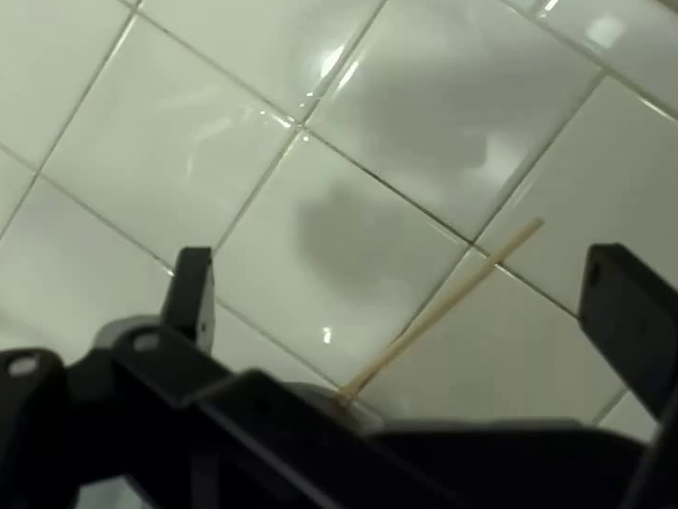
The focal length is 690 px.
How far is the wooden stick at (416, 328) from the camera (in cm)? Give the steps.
Actual span: about 14.9 cm
Edge pixels: (337, 402), (539, 217)
Apparent span = sqrt((539 - 337)^2 + (402 - 217)^2) = 274 px
Depth = focal length * actual span / apparent span = 690 * 14.9 / 274 = 37.5 cm
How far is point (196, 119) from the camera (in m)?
0.38
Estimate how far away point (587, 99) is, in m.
0.35
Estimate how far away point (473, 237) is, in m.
0.36
